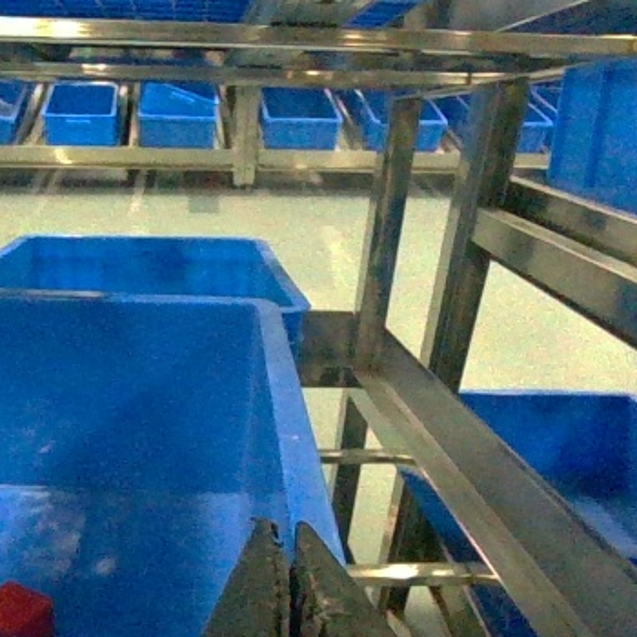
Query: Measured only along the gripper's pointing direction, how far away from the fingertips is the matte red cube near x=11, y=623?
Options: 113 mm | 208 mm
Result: 208 mm
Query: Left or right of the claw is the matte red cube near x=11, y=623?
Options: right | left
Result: left
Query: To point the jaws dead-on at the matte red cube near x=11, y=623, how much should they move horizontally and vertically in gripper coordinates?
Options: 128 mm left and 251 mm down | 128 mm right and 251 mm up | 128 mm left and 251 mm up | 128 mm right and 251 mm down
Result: 128 mm left and 251 mm down
